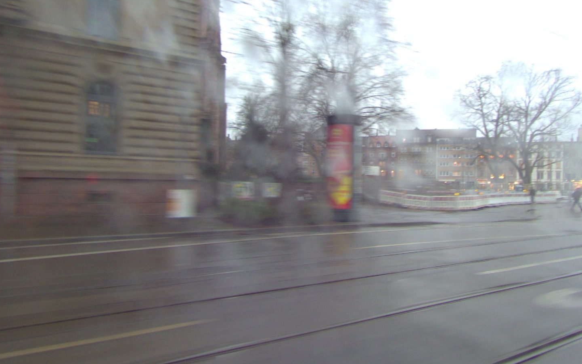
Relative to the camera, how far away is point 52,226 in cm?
1318

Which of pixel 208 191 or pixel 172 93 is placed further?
pixel 208 191

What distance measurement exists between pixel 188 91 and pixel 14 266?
975 cm

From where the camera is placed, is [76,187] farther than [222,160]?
No

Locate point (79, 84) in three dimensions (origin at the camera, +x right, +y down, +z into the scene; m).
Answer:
(-8.66, -3.86, 16.53)

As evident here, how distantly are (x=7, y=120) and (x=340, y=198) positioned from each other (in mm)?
12880

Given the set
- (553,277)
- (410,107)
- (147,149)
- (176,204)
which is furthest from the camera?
(410,107)

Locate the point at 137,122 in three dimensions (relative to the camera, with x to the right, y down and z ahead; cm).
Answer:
(-673, -250, 1761)

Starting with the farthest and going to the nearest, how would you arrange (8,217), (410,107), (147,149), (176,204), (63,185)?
(410,107) > (147,149) > (63,185) > (8,217) > (176,204)

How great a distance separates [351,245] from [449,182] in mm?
16341

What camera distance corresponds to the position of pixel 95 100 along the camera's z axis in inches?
676

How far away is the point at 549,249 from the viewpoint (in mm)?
9580

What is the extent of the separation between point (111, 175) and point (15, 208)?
350 centimetres

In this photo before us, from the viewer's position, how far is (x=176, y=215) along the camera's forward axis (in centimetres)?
1276

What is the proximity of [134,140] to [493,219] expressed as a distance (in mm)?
17207

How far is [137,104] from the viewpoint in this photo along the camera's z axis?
17656mm

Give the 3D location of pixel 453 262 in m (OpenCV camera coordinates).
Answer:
(3.25, 1.54, 7.84)

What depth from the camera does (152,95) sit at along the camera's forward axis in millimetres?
17994

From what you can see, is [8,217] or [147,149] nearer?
[8,217]

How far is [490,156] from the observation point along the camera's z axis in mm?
61777

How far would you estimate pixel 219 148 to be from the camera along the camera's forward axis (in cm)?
2311

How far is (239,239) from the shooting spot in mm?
14101

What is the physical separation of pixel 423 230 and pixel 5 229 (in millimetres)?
26270
